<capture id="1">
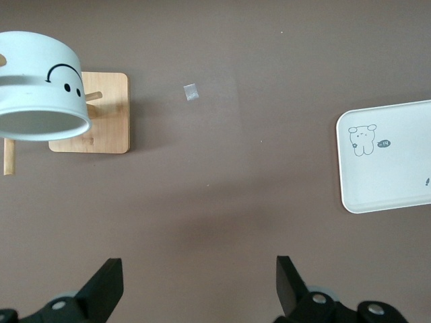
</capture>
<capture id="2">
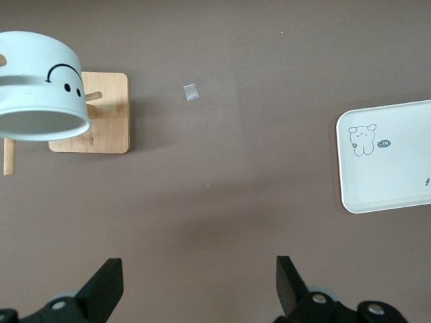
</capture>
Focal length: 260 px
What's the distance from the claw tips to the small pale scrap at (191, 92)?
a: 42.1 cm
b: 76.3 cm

a

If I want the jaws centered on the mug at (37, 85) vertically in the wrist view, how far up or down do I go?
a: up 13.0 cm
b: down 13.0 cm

a

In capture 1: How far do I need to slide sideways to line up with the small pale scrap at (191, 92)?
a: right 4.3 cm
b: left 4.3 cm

b

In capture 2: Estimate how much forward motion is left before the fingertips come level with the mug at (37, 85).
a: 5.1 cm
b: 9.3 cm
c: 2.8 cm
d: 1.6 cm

b

